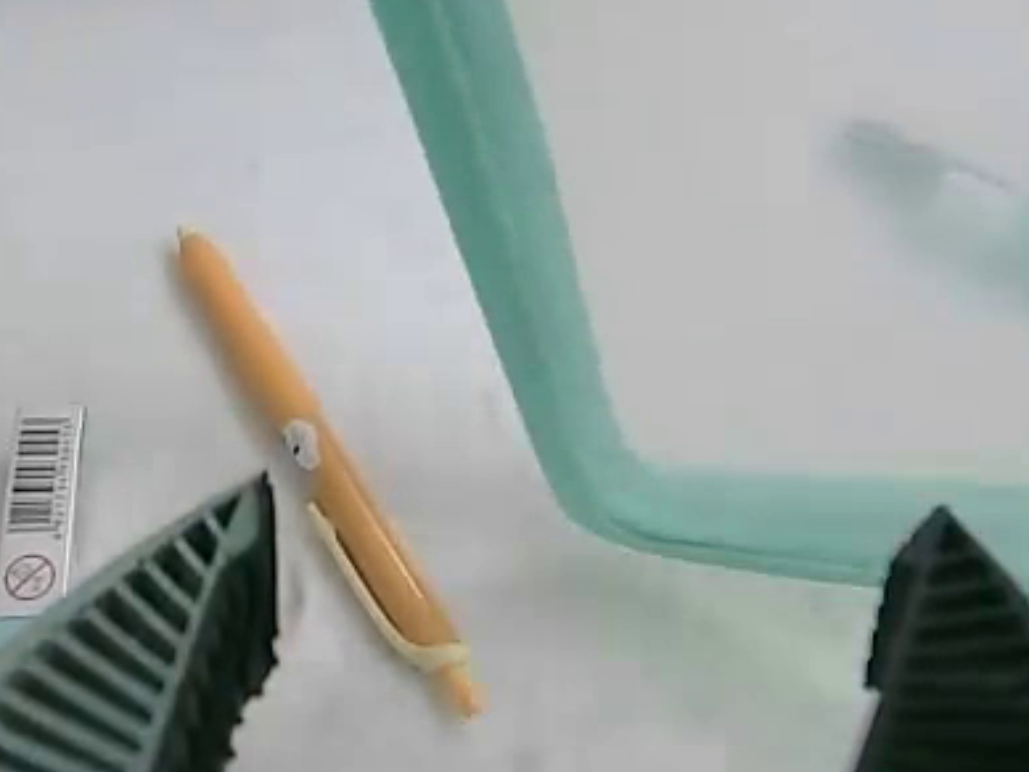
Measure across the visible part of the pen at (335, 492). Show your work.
Physical span: about 13.3 cm
Endpoints: (184, 232), (465, 714)
Span in pixels = sqrt((465 - 184)^2 + (714 - 232)^2) = 558 px
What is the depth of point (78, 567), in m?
0.254
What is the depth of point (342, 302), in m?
0.294
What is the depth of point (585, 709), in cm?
23.8
